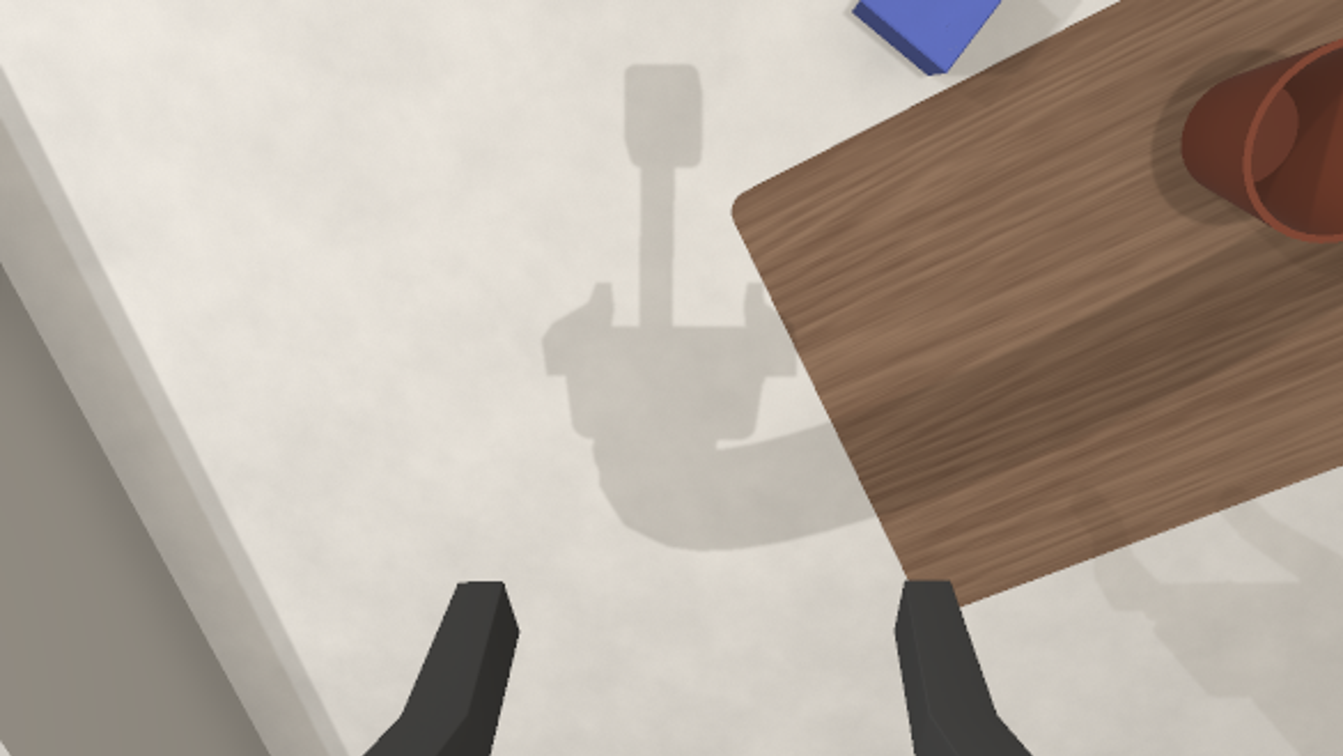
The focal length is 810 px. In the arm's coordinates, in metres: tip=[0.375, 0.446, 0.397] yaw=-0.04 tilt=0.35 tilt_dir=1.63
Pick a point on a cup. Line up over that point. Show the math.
Cup: pixel (1325, 136)
Where the gripper would land: (752, 255)
Gap right in the image ≈ 0.262 m
Gap up in the image ≈ 0.057 m
Image right, in the arm's axes = (cos(yaw), sin(yaw)) = (cos(-0.04), sin(-0.04)) = (0.999, -0.040)
Image up, in the arm's axes = (-sin(yaw), cos(yaw)) = (0.040, 0.999)
Move = gap right × image right + gap up × image up = 0.262 × (0.999, -0.040) + 0.057 × (0.040, 0.999) = (0.264, 0.046) m
New position = tip + move = (0.375, 0.446) + (0.264, 0.046) = (0.639, 0.492) m
Distance to move = √(0.264² + 0.046²) = 0.268 m
Lined up to begin with (within 0.02 m)? 0.268 ≥ 0.02, so no
